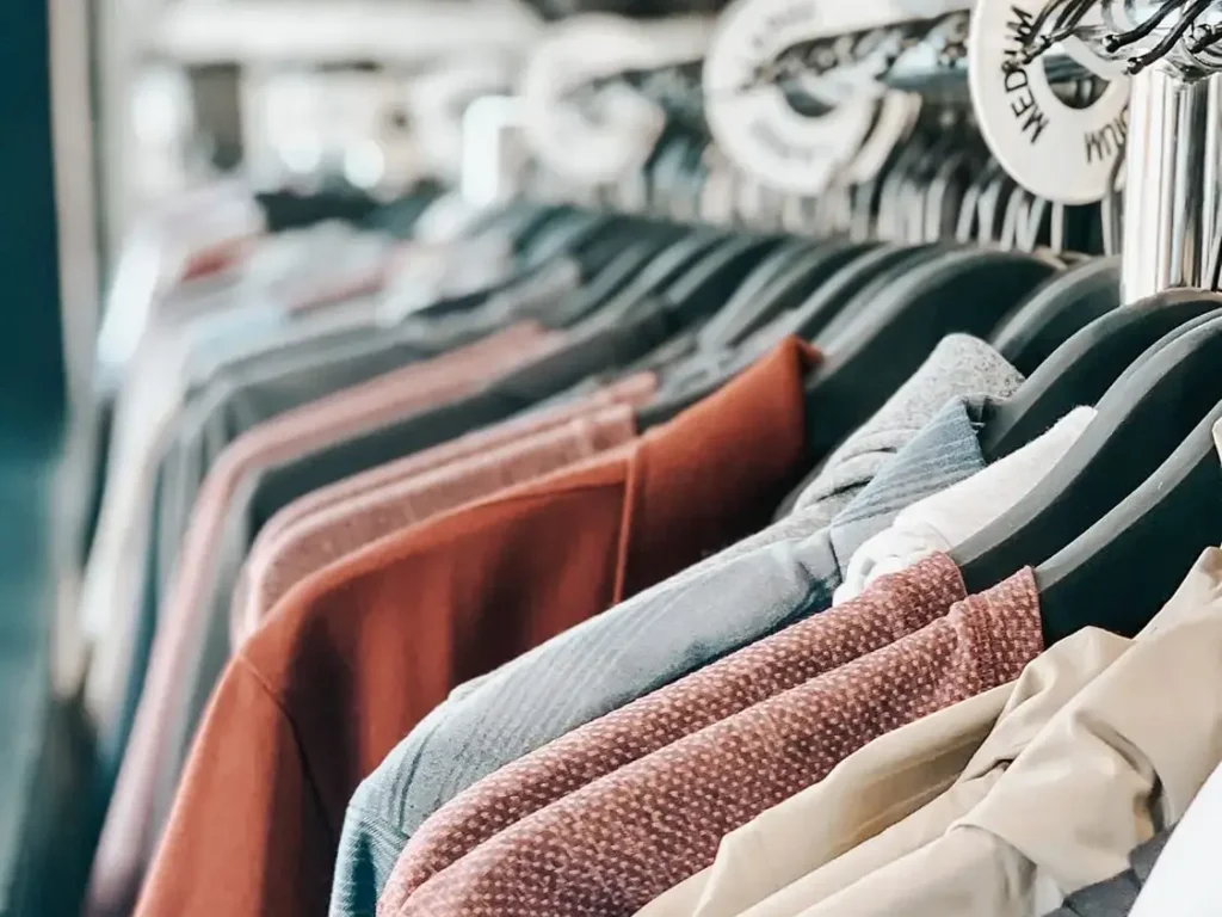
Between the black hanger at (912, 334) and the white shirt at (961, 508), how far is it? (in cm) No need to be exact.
About 25 centimeters
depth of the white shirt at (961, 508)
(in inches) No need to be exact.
About 35 inches
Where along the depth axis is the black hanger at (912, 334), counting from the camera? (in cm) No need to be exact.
About 112 centimeters
